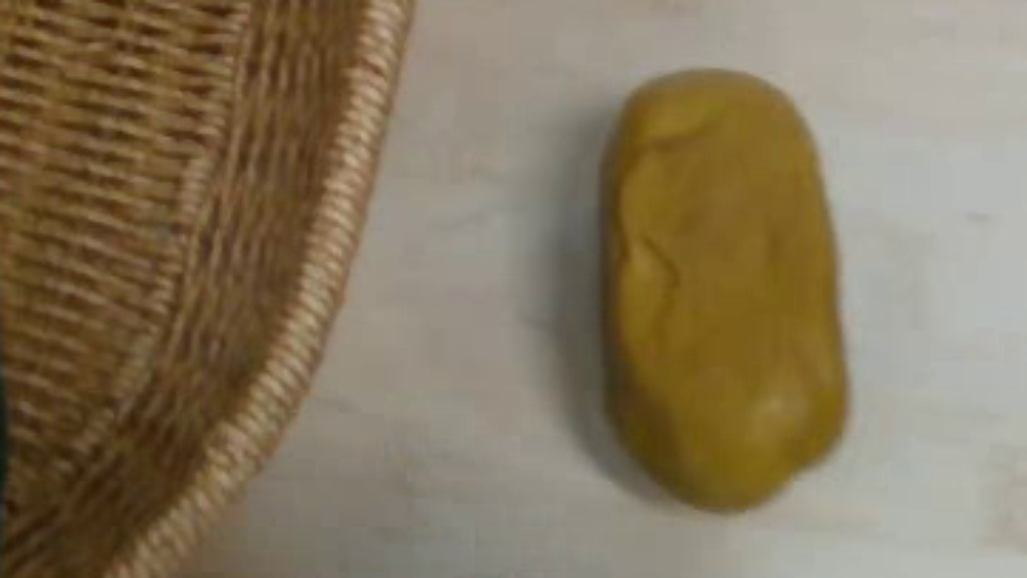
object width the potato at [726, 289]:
4.8cm
